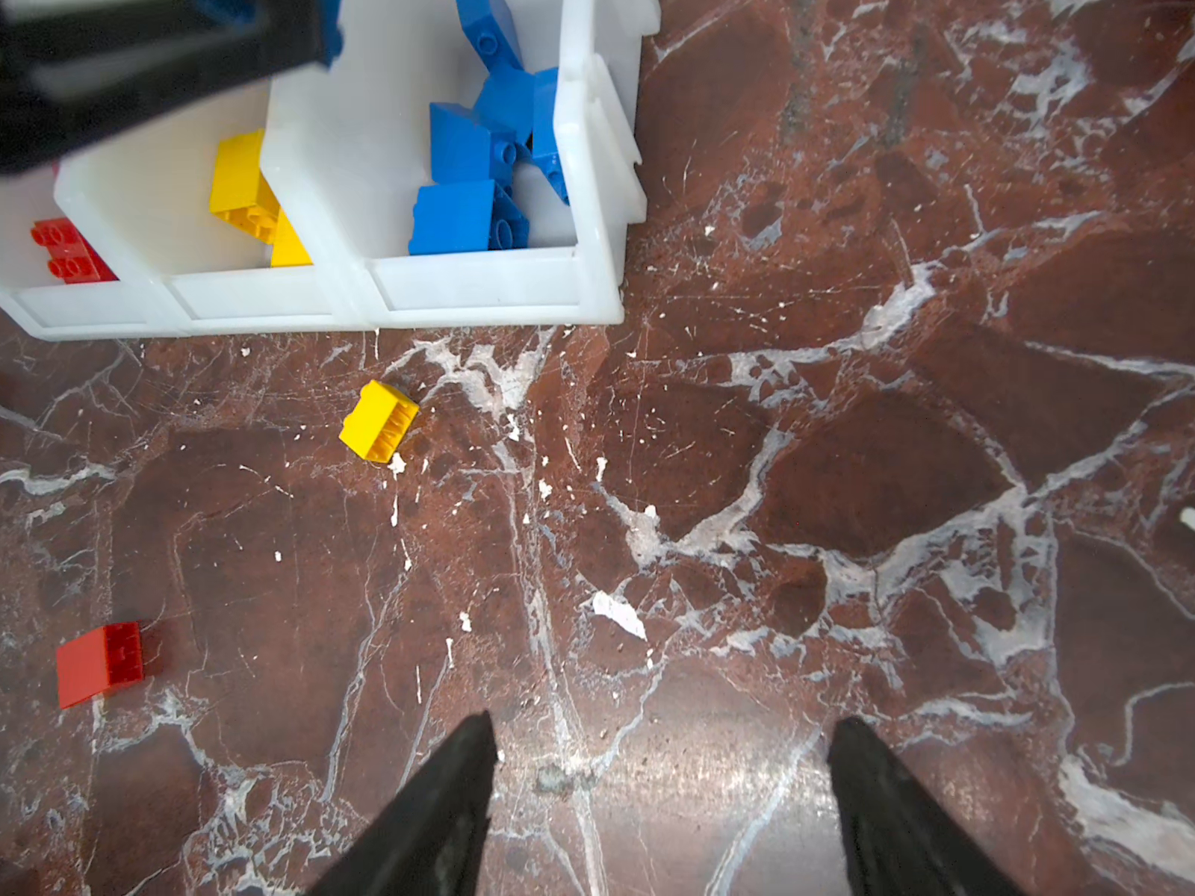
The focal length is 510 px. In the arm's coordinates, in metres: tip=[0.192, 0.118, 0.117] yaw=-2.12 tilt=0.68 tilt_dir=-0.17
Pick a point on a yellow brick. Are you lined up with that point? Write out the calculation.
Yellow brick: at (287, 256)
Spot straight below the gripper: (732, 631)
Gap right in the picture ≈ -0.203 m
Gap up in the picture ≈ 0.161 m
Picture right, in the arm's axes = (cos(yaw), sin(yaw)) = (cos(-2.12), sin(-2.12)) = (-0.522, -0.853)
Picture up, in the arm's axes = (-sin(yaw), cos(yaw)) = (0.853, -0.522)
Move = gap right × picture right + gap up × picture up = -0.203 × (-0.522, -0.853) + 0.161 × (0.853, -0.522) = (0.243, 0.089) m
New position = tip + move = (0.192, 0.118) + (0.243, 0.089) = (0.435, 0.207) m
Distance to move = √(0.243² + 0.089²) = 0.259 m
Lined up (within 0.02 m)? 0.259 ≥ 0.02, so no
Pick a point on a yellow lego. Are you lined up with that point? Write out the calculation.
Yellow lego: at (377, 424)
Spot straight below the gripper: (732, 631)
Gap right in the picture ≈ -0.162 m
Gap up in the picture ≈ 0.085 m
Picture right, in the arm's axes = (cos(yaw), sin(yaw)) = (cos(-2.12), sin(-2.12)) = (-0.522, -0.853)
Picture up, in the arm's axes = (-sin(yaw), cos(yaw)) = (0.853, -0.522)
Move = gap right × picture right + gap up × picture up = -0.162 × (-0.522, -0.853) + 0.085 × (0.853, -0.522) = (0.157, 0.094) m
New position = tip + move = (0.192, 0.118) + (0.157, 0.094) = (0.349, 0.212) m
Distance to move = √(0.157² + 0.094²) = 0.183 m
Lined up (within 0.02 m)? 0.183 ≥ 0.02, so no
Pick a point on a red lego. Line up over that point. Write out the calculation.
Red lego: at (98, 664)
Spot straight below the gripper: (732, 631)
Gap right in the picture ≈ -0.334 m
Gap up in the picture ≈ -0.025 m
Picture right, in the arm's axes = (cos(yaw), sin(yaw)) = (cos(-2.12), sin(-2.12)) = (-0.522, -0.853)
Picture up, in the arm's axes = (-sin(yaw), cos(yaw)) = (0.853, -0.522)
Move = gap right × picture right + gap up × picture up = -0.334 × (-0.522, -0.853) + (-0.025) × (0.853, -0.522) = (0.153, 0.298) m
New position = tip + move = (0.192, 0.118) + (0.153, 0.298) = (0.345, 0.416) m
Distance to move = √(0.153² + 0.298²) = 0.335 m
Lined up before moving (within 0.02 m)? 0.335 ≥ 0.02, so no
